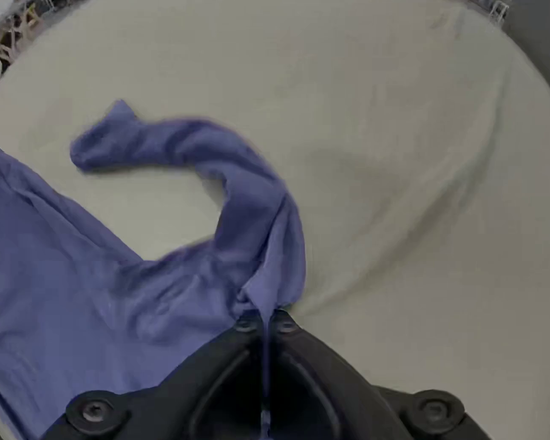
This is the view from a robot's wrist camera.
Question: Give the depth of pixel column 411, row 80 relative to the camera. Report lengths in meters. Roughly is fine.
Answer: 0.26m

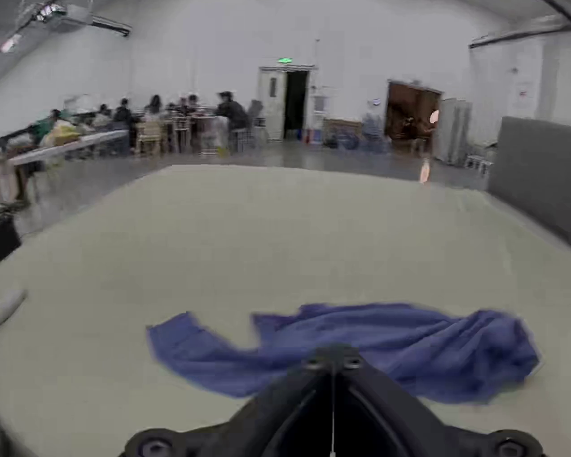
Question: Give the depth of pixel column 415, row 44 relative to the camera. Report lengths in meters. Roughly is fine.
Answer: 4.68m

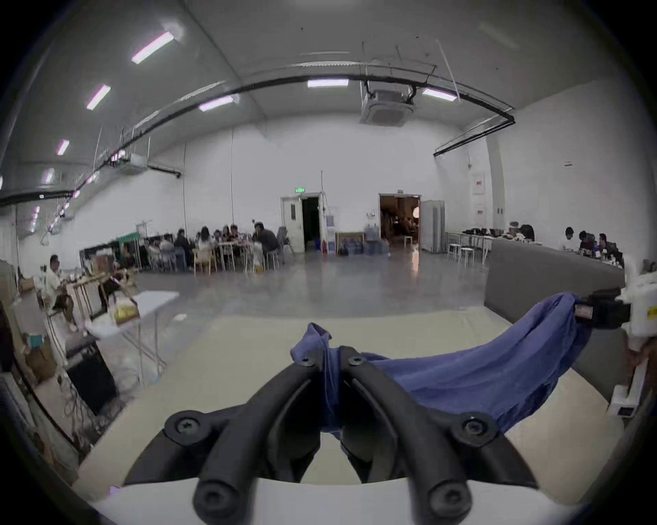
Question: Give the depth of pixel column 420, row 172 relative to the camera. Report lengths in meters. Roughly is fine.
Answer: 5.65m

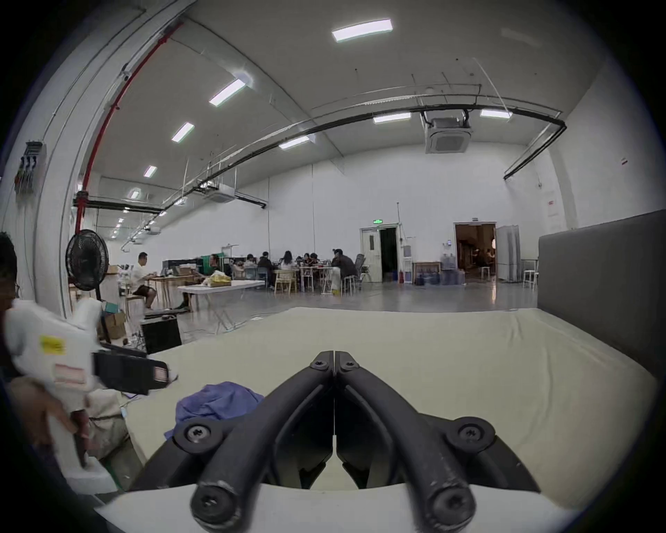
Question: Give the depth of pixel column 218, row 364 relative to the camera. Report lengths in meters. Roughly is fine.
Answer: 0.65m

